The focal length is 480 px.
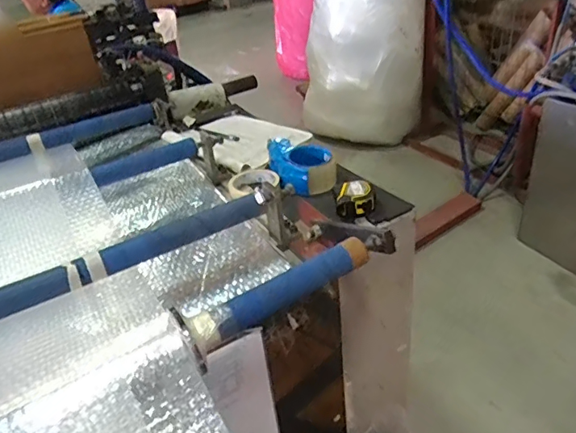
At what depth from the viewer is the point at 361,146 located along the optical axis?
2719mm

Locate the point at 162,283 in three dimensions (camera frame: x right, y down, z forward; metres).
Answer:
(-0.179, 0.095, 0.692)

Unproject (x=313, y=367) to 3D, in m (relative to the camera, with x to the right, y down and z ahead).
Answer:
(0.043, 0.253, 0.815)

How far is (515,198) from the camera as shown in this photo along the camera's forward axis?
2164 mm

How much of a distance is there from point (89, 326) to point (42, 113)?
2.288 feet

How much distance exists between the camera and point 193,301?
0.661 metres

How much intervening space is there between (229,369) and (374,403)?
41.6 cm

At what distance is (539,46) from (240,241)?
208.5 centimetres

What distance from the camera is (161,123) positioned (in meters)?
1.125

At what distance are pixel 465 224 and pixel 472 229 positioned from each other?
39mm

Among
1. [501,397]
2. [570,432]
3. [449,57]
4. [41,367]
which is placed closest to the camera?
[41,367]

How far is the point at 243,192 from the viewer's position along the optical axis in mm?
876

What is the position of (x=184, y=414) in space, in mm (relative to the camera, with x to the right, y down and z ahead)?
(-93, 178, 435)

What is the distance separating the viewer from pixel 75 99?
1120mm

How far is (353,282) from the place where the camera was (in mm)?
828

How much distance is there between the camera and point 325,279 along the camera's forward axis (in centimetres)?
56.0

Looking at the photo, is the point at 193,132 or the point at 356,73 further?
the point at 356,73

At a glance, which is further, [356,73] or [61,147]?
[356,73]

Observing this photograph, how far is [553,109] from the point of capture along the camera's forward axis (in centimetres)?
152.5

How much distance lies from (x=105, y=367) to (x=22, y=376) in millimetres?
170

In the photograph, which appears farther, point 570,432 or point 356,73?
point 356,73

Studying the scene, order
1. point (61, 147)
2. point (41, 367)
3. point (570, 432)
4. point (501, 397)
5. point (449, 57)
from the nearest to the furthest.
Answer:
point (41, 367)
point (61, 147)
point (570, 432)
point (501, 397)
point (449, 57)

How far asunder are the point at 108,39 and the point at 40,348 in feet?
2.945
